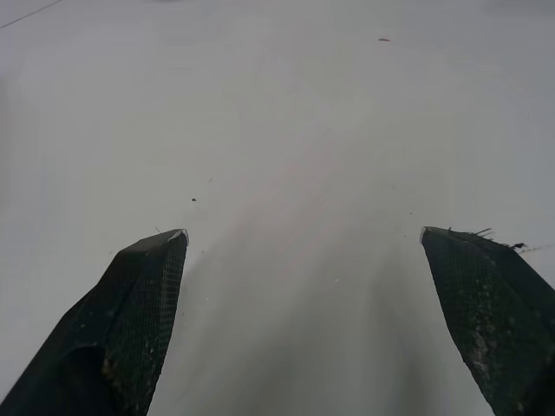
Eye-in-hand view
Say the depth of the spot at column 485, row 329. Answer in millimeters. 71 millimeters
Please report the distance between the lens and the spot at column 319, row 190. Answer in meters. 0.157 meters
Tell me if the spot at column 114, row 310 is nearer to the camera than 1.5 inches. nope
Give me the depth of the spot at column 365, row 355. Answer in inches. 4.5 inches
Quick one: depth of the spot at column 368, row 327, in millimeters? 121 millimeters
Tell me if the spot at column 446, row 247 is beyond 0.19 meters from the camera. nope
